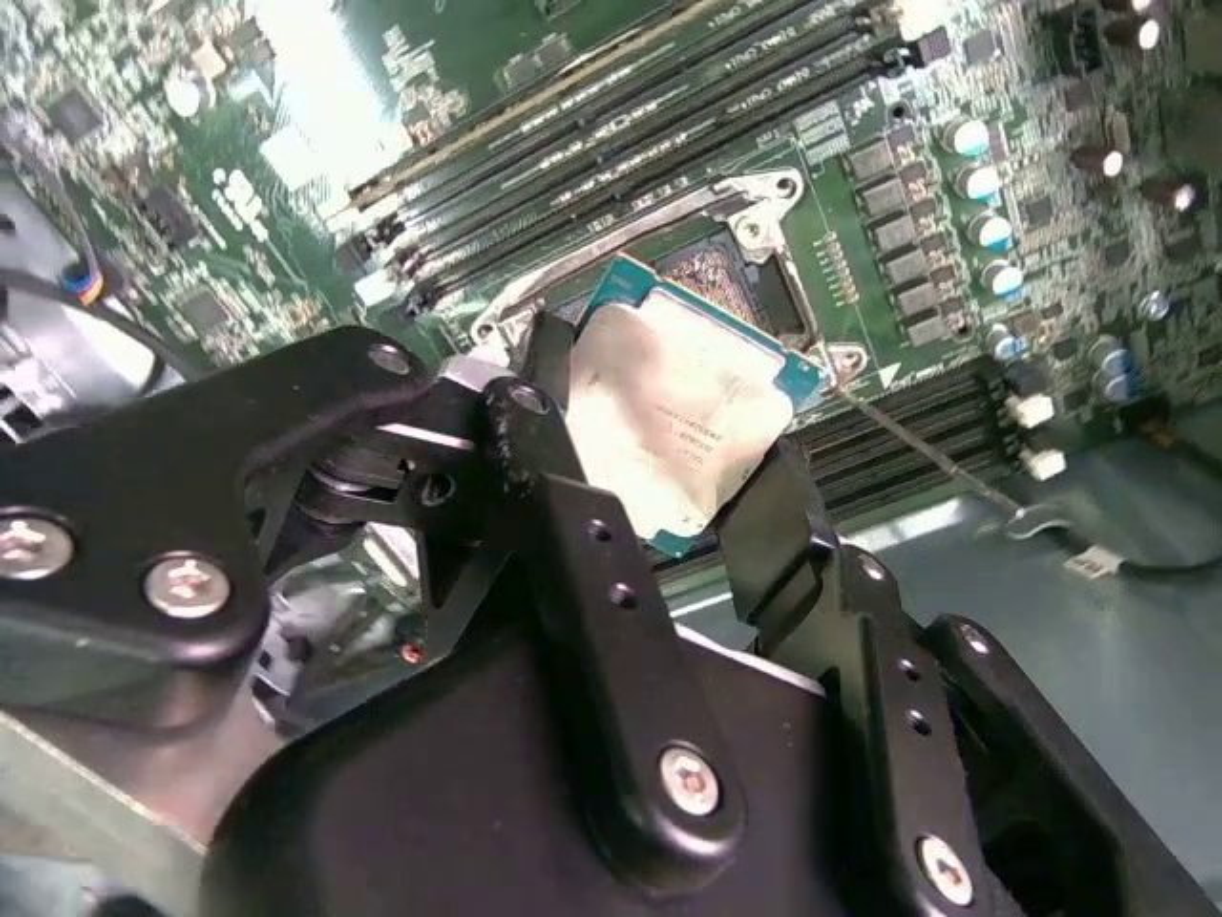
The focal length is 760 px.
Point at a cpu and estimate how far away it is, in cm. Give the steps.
Pixel: (688, 394)
Edges: (571, 361), (756, 465)
Apparent span = √((756 − 571)² + (465 − 361)²) = 212 px
Real span ≈ 4.2 cm
Distance from the camera = focal length × real span ÷ apparent span = 760 × 4.2 ÷ 212 = 15.1 cm
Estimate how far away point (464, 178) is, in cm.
20.3
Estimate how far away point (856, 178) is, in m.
0.196
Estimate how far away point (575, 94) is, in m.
0.192
